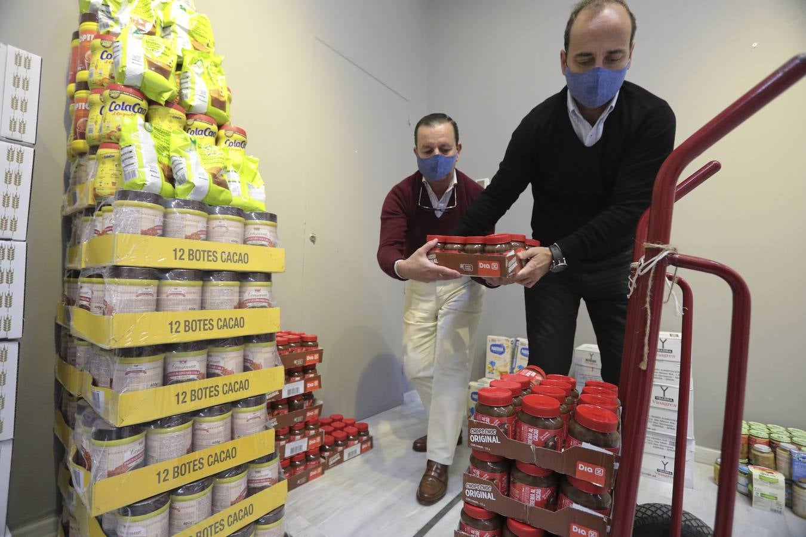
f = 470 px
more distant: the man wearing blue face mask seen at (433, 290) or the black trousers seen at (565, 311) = man wearing blue face mask
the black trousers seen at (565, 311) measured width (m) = 0.44
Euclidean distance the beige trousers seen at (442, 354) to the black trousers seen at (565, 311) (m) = 0.50
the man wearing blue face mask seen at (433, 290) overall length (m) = 1.44
